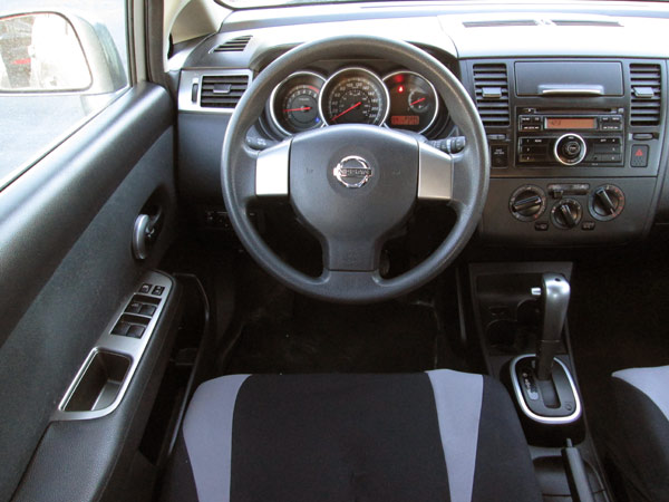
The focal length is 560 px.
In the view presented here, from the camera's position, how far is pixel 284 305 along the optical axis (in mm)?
2100

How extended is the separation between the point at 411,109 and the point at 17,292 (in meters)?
1.02

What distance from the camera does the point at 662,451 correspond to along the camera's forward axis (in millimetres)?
1086

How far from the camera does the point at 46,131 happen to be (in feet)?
3.89

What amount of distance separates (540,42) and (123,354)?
128cm

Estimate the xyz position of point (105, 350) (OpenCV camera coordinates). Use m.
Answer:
(-0.48, 0.21, 1.17)

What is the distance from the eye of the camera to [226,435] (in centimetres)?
109

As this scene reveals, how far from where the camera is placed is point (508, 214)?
1506 mm

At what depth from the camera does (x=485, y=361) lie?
1.69m

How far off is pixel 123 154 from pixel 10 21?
1.13 feet

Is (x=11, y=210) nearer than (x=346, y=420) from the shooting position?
Yes

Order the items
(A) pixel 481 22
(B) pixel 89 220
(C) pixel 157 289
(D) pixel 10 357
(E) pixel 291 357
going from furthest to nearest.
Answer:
(E) pixel 291 357, (A) pixel 481 22, (C) pixel 157 289, (B) pixel 89 220, (D) pixel 10 357

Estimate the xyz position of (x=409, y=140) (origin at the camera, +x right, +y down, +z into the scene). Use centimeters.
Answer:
(16, -24, 119)

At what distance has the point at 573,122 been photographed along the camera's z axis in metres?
1.43

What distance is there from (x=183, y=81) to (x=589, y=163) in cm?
111

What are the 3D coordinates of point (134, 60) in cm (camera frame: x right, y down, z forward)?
(-53, -50, 149)

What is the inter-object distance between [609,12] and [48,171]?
170cm

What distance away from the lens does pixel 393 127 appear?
1483mm

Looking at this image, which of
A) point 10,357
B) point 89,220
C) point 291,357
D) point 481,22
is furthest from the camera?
point 291,357

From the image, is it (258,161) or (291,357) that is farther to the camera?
(291,357)

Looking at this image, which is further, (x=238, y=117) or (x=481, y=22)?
(x=481, y=22)

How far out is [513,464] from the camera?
1049mm

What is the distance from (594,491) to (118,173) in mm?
1378
